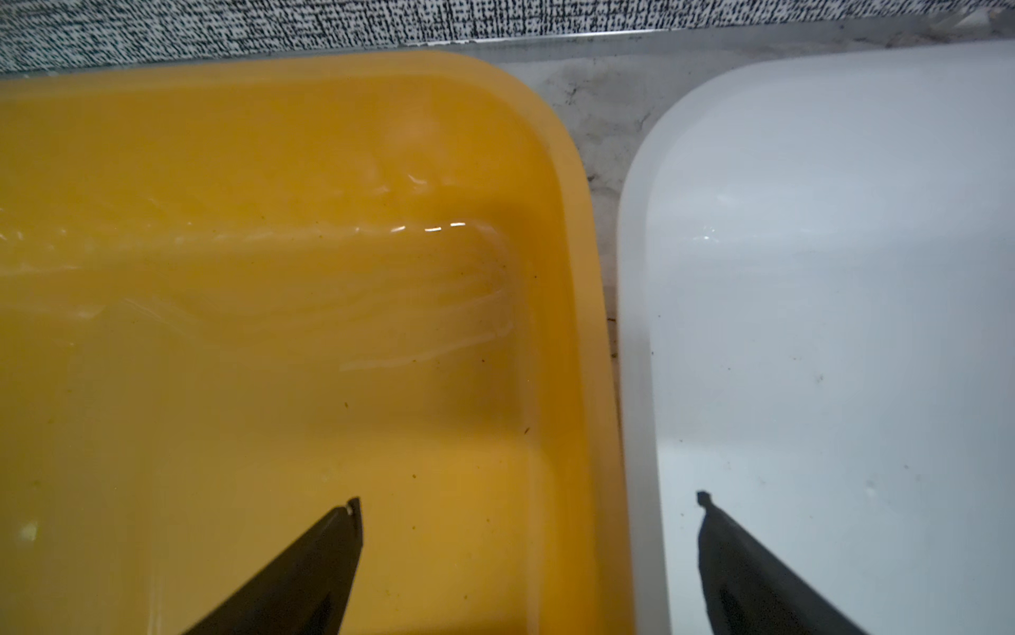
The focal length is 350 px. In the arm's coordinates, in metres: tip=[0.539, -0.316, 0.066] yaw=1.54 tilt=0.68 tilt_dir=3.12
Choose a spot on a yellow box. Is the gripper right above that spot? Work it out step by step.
Yellow box: at (220, 330)
Spot straight below the gripper: (519, 483)
Offset right in the picture ≈ -0.133 m
Offset up in the picture ≈ 0.060 m
Picture right, in the arm's axes = (cos(yaw), sin(yaw)) = (cos(1.54), sin(1.54)) = (0.031, 1.000)
Picture up, in the arm's axes = (-sin(yaw), cos(yaw)) = (-1.000, 0.031)
Move = offset right × picture right + offset up × picture up = -0.133 × (0.031, 1.000) + 0.060 × (-1.000, 0.031) = (-0.064, -0.131) m
New position = tip + move = (0.539, -0.316) + (-0.064, -0.131) = (0.475, -0.447) m
Distance to move = √((-0.064)² + (-0.131)²) = 0.146 m
Lined up (within 0.02 m)? 0.146 ≥ 0.02, so no
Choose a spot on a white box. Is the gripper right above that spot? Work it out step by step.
White box: at (823, 274)
Spot straight below the gripper: (519, 483)
Offset right in the picture ≈ 0.125 m
Offset up in the picture ≈ 0.078 m
Picture right, in the arm's axes = (cos(yaw), sin(yaw)) = (cos(1.54), sin(1.54)) = (0.031, 1.000)
Picture up, in the arm's axes = (-sin(yaw), cos(yaw)) = (-1.000, 0.031)
Move = offset right × picture right + offset up × picture up = 0.125 × (0.031, 1.000) + 0.078 × (-1.000, 0.031) = (-0.074, 0.127) m
New position = tip + move = (0.539, -0.316) + (-0.074, 0.127) = (0.465, -0.189) m
Distance to move = √((-0.074)² + 0.127²) = 0.147 m
Lined up (within 0.02 m)? 0.147 ≥ 0.02, so no
